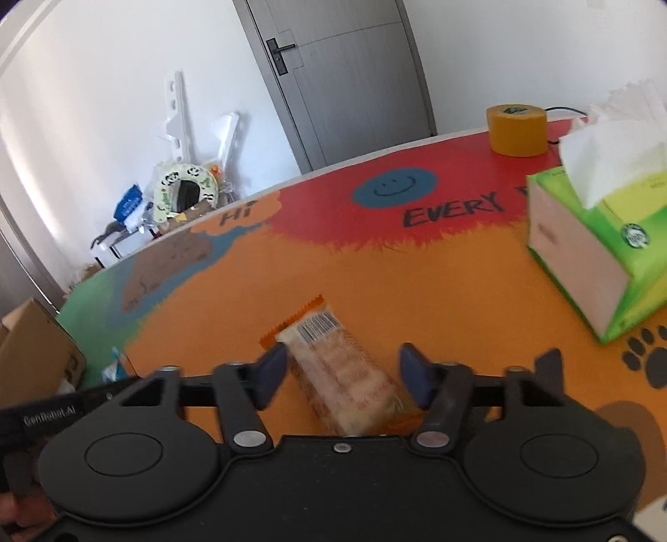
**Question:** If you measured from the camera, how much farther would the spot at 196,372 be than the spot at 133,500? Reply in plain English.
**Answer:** Depth difference is 6.7 inches.

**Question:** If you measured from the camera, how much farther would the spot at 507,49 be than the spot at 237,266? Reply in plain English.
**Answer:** Depth difference is 14.5 inches.

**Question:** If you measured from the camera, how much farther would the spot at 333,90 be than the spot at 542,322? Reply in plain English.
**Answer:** Depth difference is 53.4 inches.

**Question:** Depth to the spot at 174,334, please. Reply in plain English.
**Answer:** The depth is 9.7 inches.

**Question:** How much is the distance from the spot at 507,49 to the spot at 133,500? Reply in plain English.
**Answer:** That's roughly 43.7 inches.

